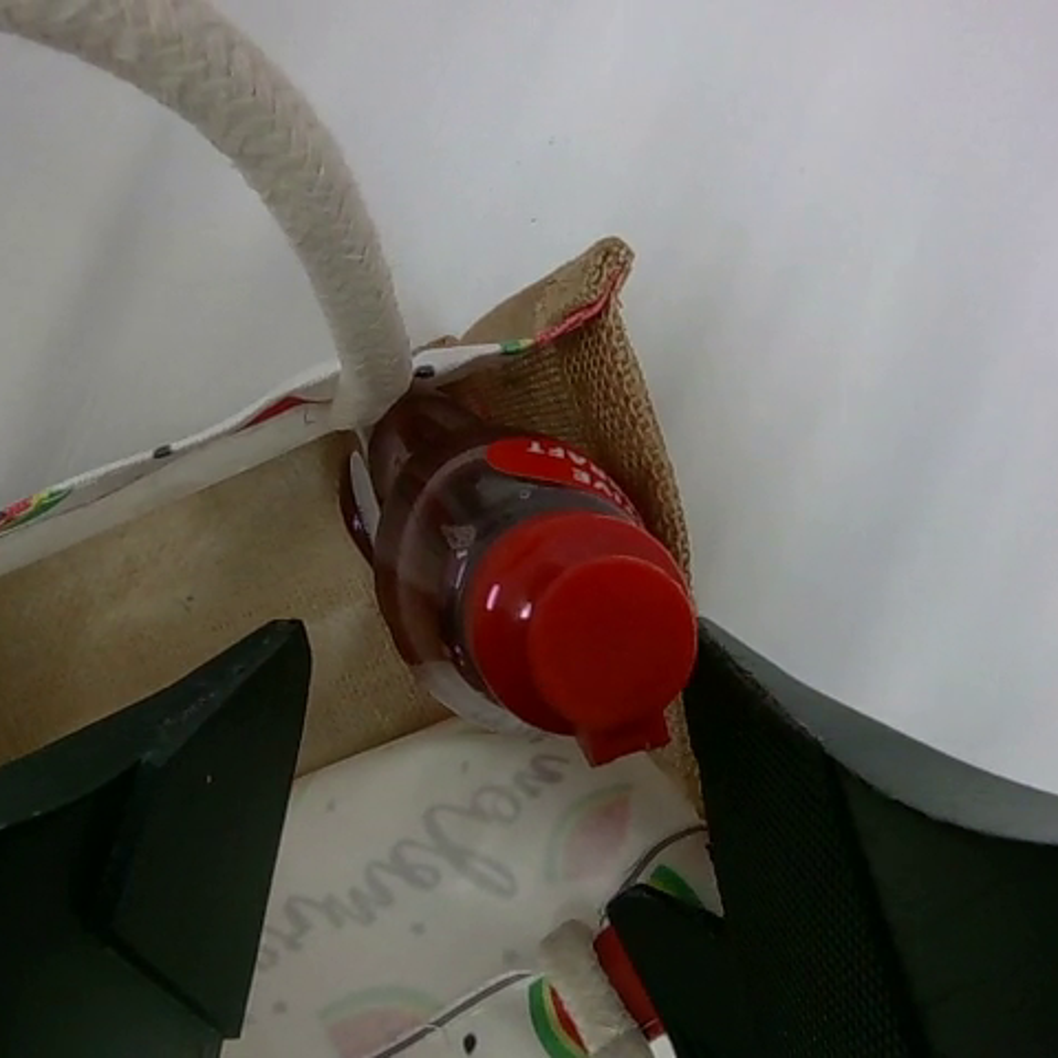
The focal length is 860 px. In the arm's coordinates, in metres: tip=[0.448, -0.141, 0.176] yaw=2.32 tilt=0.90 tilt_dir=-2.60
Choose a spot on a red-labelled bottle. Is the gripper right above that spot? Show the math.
Red-labelled bottle: at (536, 607)
Spot straight below the gripper: (486, 641)
Offset right in the image ~ -0.005 m (measured parallel to the ground, though from here the point appears right of the landing spot)
Offset up in the image ~ 0.009 m
Image right, in the arm's axes = (cos(yaw), sin(yaw)) = (cos(2.32), sin(2.32)) = (-0.681, 0.732)
Image up, in the arm's axes = (-sin(yaw), cos(yaw)) = (-0.732, -0.681)
Move = offset right * image right + offset up * image up = -0.005 * (-0.681, 0.732) + 0.009 * (-0.732, -0.681) = (-0.003, -0.010) m
Goal = tip + move = (0.448, -0.141) + (-0.003, -0.010) = (0.445, -0.151) m
Distance to move = sqrt((-0.003)**2 + (-0.010)**2) = 0.010 m
Lined up (within 0.02 m)? 0.010 < 0.02, so yes
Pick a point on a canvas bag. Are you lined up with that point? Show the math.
Canvas bag: at (12, 629)
Spot straight below the gripper: (486, 641)
Offset right in the image ~ -0.117 m
Offset up in the image ~ -0.011 m
Image right, in the arm's axes = (cos(yaw), sin(yaw)) = (cos(2.32), sin(2.32)) = (-0.681, 0.732)
Image up, in the arm's axes = (-sin(yaw), cos(yaw)) = (-0.732, -0.681)
Move = offset right * image right + offset up * image up = -0.117 * (-0.681, 0.732) + (-0.011) * (-0.732, -0.681) = (0.088, -0.078) m
Goal = tip + move = (0.448, -0.141) + (0.088, -0.078) = (0.536, -0.219) m
Distance to move = sqrt(0.088**2 + (-0.078)**2) = 0.118 m
Lined up (within 0.02 m)? 0.118 >= 0.02, so no
